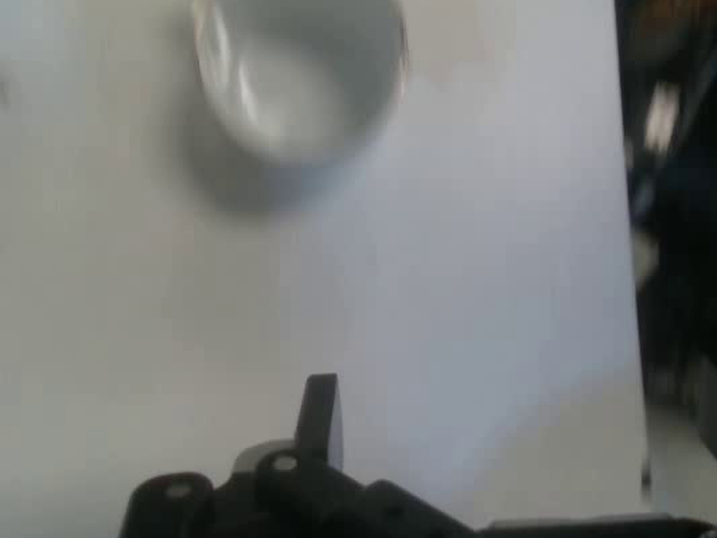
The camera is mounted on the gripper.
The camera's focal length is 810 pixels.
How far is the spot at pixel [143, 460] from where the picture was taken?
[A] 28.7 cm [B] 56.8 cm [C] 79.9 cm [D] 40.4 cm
D
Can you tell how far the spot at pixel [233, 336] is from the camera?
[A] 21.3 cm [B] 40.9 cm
B
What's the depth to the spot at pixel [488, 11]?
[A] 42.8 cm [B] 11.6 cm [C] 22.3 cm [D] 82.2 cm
A
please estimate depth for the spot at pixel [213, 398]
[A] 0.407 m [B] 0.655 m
A
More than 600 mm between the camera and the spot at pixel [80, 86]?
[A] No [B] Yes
A
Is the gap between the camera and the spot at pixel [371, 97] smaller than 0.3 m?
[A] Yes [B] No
B
